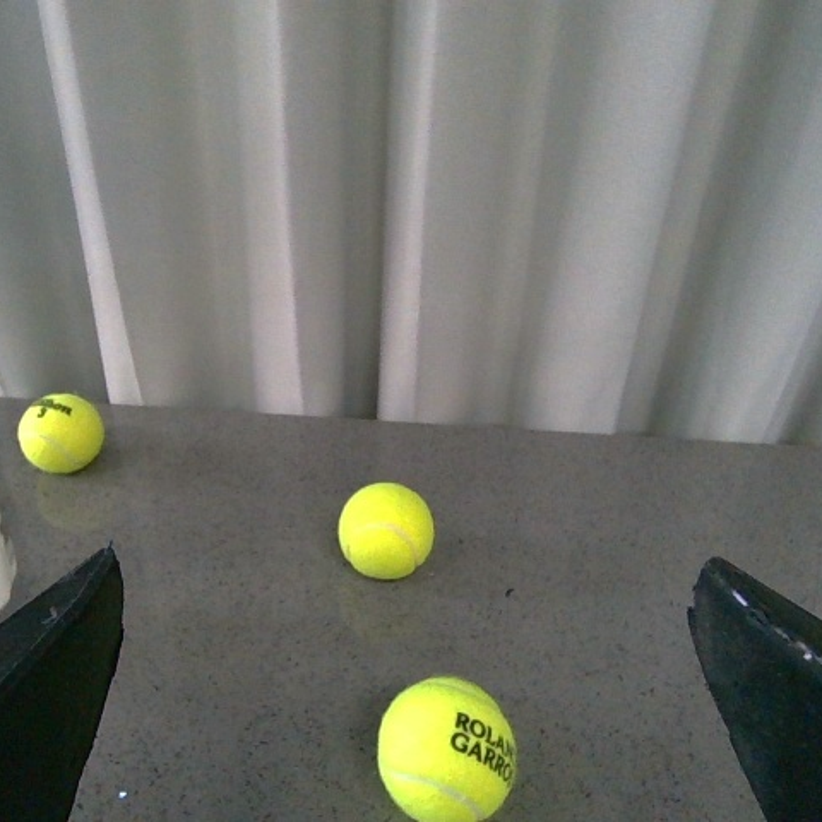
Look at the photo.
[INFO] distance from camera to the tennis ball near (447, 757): 30.4 centimeters
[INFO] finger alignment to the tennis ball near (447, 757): right 4.0 centimeters and down 21.4 centimeters
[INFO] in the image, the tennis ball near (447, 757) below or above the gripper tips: below
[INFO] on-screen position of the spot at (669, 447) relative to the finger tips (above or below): above
